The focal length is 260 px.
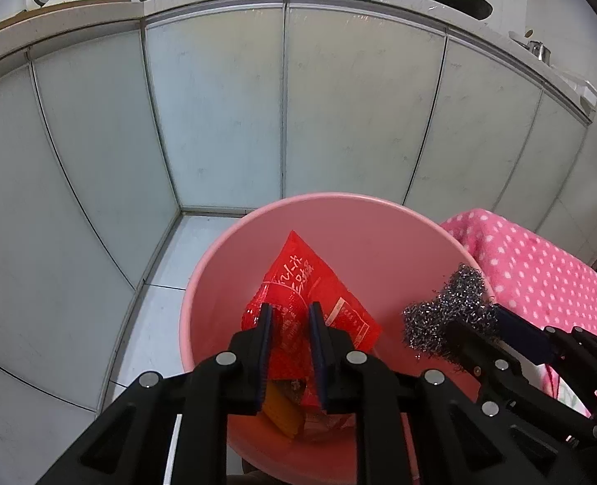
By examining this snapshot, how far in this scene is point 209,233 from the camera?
0.830 m

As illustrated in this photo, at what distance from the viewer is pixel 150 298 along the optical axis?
0.649 meters

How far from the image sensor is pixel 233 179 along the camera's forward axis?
76.1 cm

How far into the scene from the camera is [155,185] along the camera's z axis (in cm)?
67.0

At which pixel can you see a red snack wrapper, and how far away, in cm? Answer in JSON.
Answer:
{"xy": [305, 280], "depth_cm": 13.7}

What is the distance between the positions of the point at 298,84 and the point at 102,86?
467mm

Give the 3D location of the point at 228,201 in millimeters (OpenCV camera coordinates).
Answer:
(-233, -138, 828)

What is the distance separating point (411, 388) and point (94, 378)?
66.3 cm

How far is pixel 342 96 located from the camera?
1.827 ft

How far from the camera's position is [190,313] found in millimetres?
136

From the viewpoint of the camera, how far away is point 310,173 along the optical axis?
0.736 meters

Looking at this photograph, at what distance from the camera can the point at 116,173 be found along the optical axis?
18.86 inches

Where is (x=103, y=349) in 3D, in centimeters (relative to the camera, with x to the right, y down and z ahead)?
(-47.4, 25.9, 44.6)

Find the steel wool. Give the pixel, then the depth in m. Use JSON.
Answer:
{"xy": [446, 309], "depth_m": 0.130}

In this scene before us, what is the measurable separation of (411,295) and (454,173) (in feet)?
2.133

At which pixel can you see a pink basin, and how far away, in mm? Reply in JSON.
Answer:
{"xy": [335, 197], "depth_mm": 220}

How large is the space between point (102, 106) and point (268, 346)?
23.80 inches

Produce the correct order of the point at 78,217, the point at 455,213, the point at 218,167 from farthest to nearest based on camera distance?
the point at 455,213 > the point at 218,167 > the point at 78,217

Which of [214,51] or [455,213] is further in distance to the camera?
[455,213]

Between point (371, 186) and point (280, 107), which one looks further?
point (371, 186)

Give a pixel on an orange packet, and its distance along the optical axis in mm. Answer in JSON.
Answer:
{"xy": [281, 412], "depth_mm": 239}
